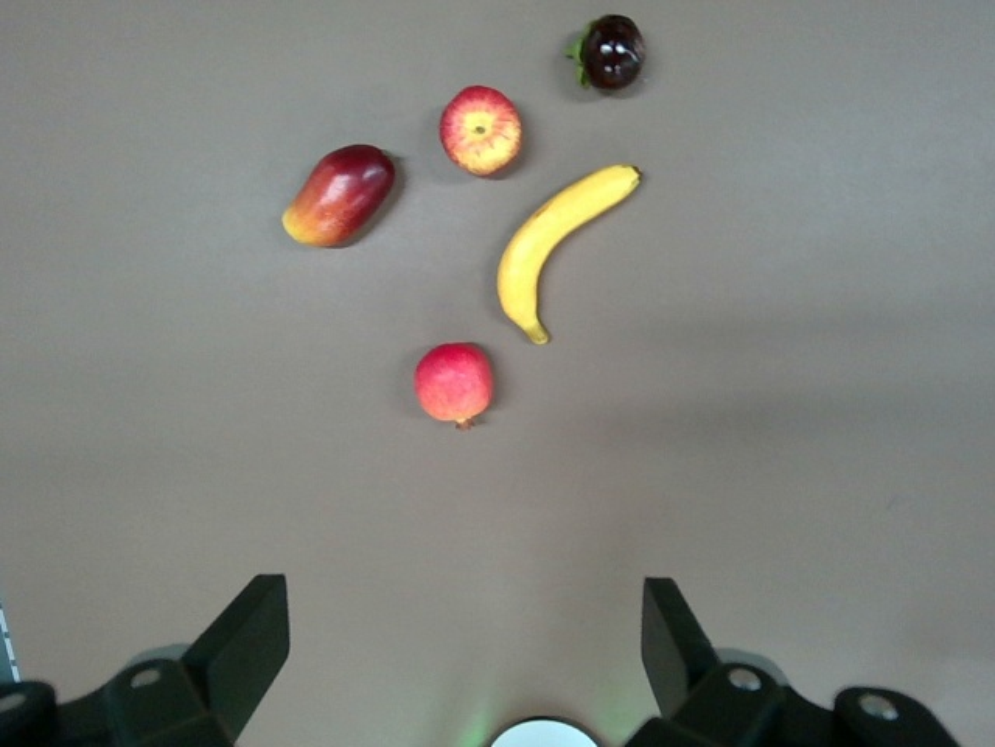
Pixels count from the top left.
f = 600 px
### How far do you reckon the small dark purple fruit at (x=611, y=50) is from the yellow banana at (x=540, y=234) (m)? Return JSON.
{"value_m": 0.167}

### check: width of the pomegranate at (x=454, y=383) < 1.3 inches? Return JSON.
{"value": false}

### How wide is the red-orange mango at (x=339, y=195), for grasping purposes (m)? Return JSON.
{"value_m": 0.065}

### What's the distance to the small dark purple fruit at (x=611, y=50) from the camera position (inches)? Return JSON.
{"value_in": 20.5}

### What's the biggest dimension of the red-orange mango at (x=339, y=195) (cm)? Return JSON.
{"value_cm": 11.4}

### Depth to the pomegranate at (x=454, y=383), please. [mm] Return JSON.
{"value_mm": 574}

